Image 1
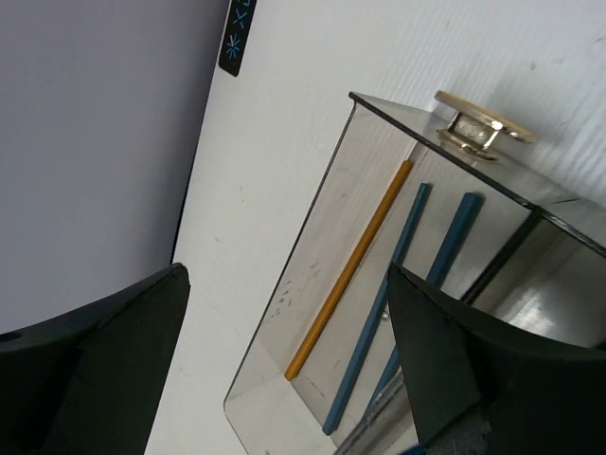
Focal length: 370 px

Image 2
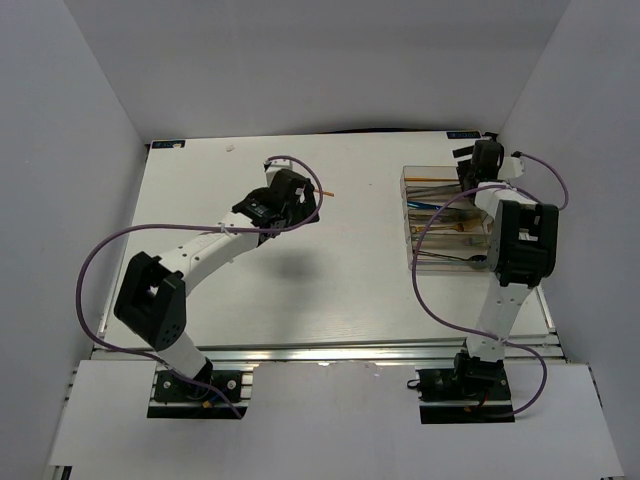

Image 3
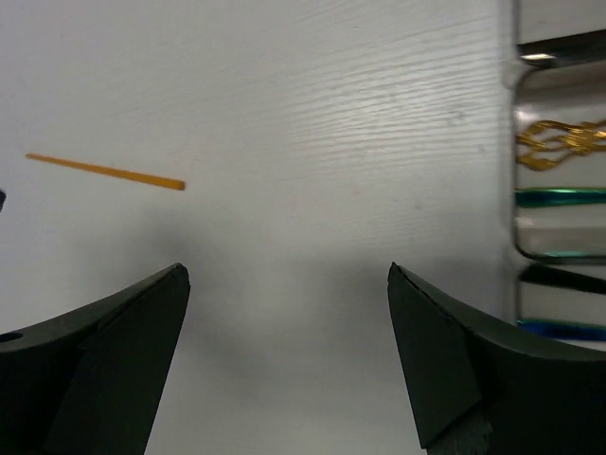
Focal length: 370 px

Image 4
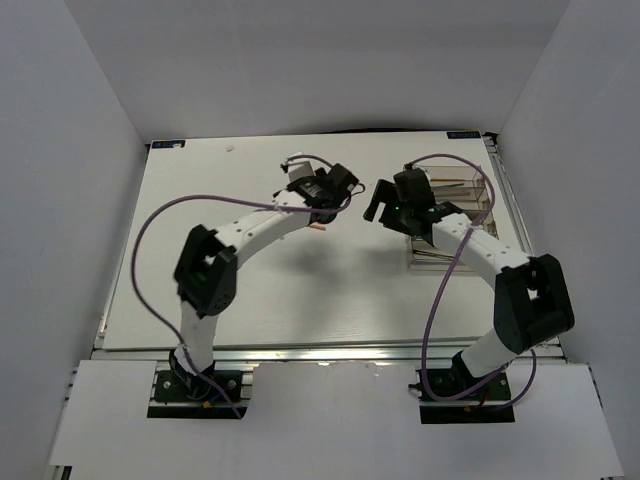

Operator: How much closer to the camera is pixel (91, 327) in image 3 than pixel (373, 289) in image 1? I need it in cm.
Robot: 14
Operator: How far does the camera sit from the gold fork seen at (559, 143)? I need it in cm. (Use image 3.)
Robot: 19
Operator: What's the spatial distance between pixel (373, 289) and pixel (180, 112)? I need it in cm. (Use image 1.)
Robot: 25
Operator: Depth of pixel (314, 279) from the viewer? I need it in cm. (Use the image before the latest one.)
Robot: 27
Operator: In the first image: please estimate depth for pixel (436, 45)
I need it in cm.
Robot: 18
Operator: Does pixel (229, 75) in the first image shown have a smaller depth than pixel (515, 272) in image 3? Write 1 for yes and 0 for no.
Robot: 0
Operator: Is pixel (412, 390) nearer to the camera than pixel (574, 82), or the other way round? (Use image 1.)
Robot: pixel (412, 390)
